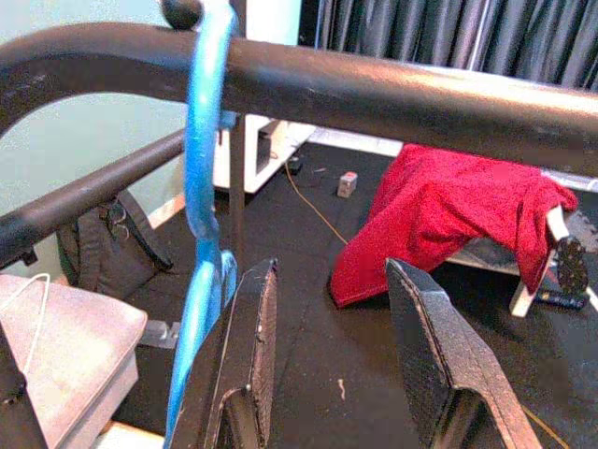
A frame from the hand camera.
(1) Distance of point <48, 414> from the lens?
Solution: approximately 58 centimetres
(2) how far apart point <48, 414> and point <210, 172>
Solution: approximately 69 centimetres
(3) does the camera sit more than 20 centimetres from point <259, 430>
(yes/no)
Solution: no
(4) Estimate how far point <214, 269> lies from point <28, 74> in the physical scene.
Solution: approximately 8 centimetres
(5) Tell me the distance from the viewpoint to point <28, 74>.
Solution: approximately 11 centimetres
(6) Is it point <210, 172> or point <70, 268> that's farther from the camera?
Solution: point <70, 268>
